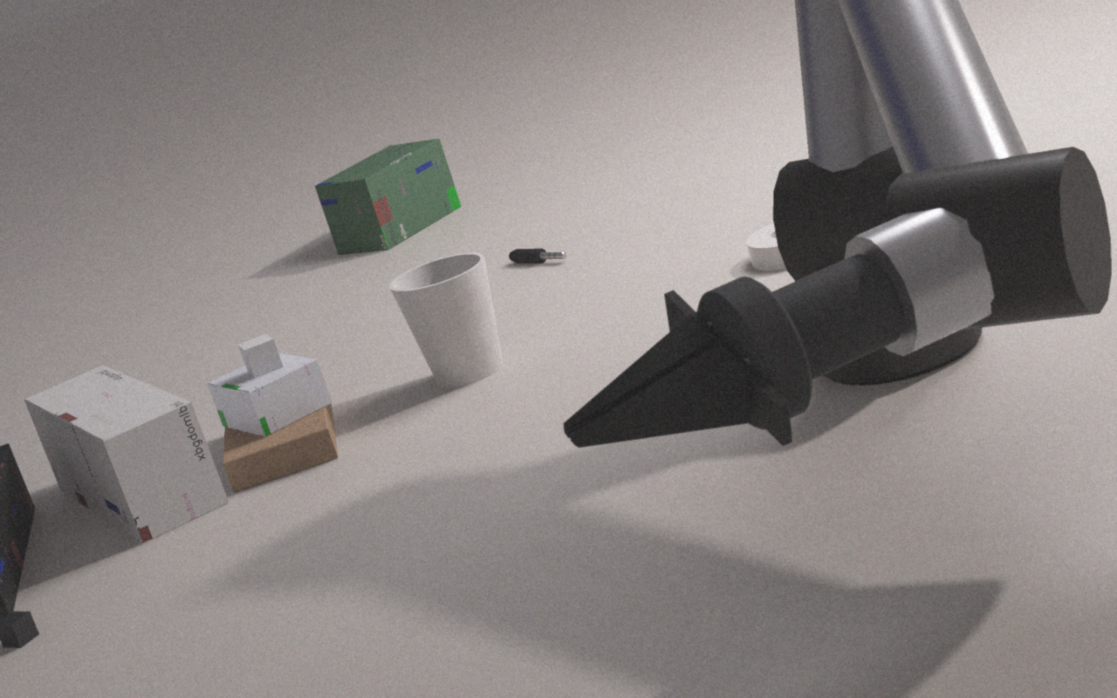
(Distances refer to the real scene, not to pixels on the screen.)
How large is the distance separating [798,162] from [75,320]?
3.492 ft

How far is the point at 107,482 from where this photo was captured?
4.712ft

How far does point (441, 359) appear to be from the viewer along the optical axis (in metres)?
1.535

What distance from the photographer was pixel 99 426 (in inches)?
56.45

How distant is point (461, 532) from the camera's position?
1.264 metres

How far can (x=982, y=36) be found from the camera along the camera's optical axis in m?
2.136

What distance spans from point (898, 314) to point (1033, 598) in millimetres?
148

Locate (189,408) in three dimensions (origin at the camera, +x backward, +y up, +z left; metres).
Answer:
(-1.424, -0.041, 0.254)

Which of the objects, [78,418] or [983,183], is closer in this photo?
[983,183]

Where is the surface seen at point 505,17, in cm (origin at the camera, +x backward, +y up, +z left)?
(-330.4, 53.1, 8.4)

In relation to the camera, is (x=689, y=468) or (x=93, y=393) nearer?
(x=689, y=468)

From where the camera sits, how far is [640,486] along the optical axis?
124.8 cm

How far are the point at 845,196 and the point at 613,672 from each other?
38.0cm

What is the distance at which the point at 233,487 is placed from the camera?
1.462m

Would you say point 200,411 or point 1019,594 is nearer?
point 1019,594

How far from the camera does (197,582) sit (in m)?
1.318

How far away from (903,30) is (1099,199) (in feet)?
0.508

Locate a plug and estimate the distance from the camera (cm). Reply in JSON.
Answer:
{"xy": [534, 256], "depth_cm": 180.1}
